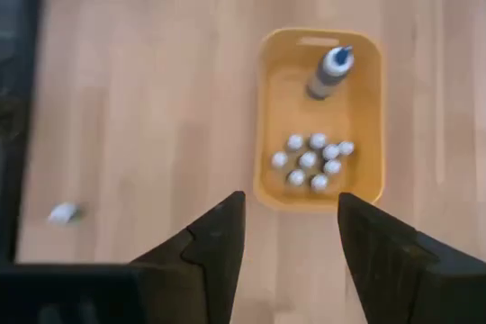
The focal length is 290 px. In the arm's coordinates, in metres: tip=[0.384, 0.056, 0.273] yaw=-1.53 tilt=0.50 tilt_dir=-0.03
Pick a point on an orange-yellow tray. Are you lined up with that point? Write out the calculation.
Orange-yellow tray: at (346, 116)
Spot straight below the gripper: (266, 205)
Offset right in the picture ~ 0.109 m
Offset up in the picture ~ 0.121 m
Picture right, in the arm's axes = (cos(yaw), sin(yaw)) = (cos(-1.53), sin(-1.53)) = (0.041, -0.999)
Picture up, in the arm's axes = (-sin(yaw), cos(yaw)) = (0.999, 0.041)
Move = offset right * picture right + offset up * picture up = 0.109 * (0.041, -0.999) + 0.121 * (0.999, 0.041) = (0.125, -0.104) m
Goal = tip + move = (0.384, 0.056) + (0.125, -0.104) = (0.509, -0.048) m
Distance to move = sqrt(0.125**2 + (-0.104)**2) = 0.163 m
Lined up (within 0.02 m)? 0.163 >= 0.02, so no
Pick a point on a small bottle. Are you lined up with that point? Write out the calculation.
Small bottle: at (336, 63)
Spot straight below the gripper: (266, 205)
Offset right in the picture ~ 0.070 m
Offset up in the picture ~ 0.149 m
Picture right, in the arm's axes = (cos(yaw), sin(yaw)) = (cos(-1.53), sin(-1.53)) = (0.041, -0.999)
Picture up, in the arm's axes = (-sin(yaw), cos(yaw)) = (0.999, 0.041)
Move = offset right * picture right + offset up * picture up = 0.070 * (0.041, -0.999) + 0.149 * (0.999, 0.041) = (0.152, -0.064) m
Goal = tip + move = (0.384, 0.056) + (0.152, -0.064) = (0.536, -0.008) m
Distance to move = sqrt(0.152**2 + (-0.064)**2) = 0.165 m
Lined up (within 0.02 m)? 0.165 >= 0.02, so no
